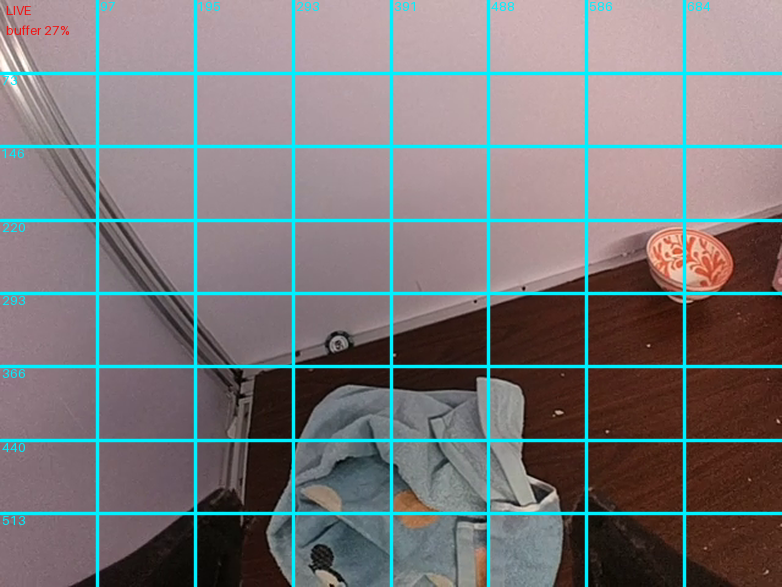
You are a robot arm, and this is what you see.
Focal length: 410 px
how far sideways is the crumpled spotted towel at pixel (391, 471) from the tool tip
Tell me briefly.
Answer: Should be 0.5 inches to the left.
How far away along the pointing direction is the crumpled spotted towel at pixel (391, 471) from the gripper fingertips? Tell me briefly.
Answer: 8.2 inches more.
